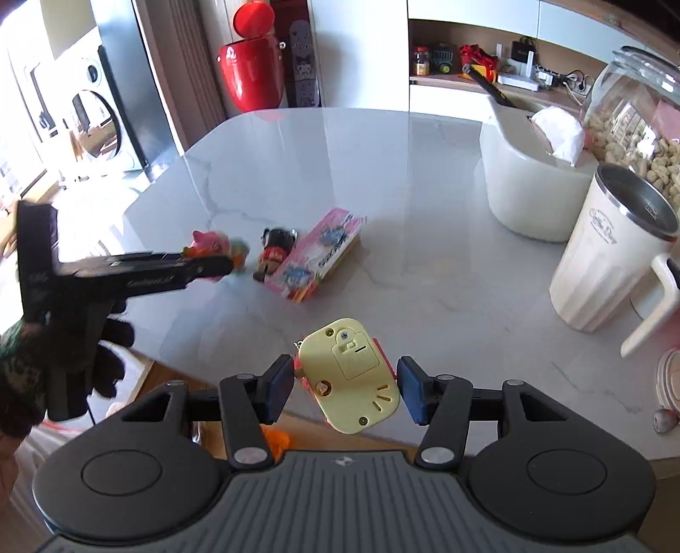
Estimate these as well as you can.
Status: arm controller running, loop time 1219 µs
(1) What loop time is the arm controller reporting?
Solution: 1219 µs
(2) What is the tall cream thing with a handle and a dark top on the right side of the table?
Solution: It's a cream-coloured mug with a handle.
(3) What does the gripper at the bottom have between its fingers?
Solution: A pale yellow plastic gadget with red edges
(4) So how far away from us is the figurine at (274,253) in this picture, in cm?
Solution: 30.2 cm
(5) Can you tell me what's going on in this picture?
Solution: A black gripper is in front of a glossy pale tabletop with small toys, a pink patterned pack, a handled mug and a large clear jar on it, while another gripper reaches in from the left.
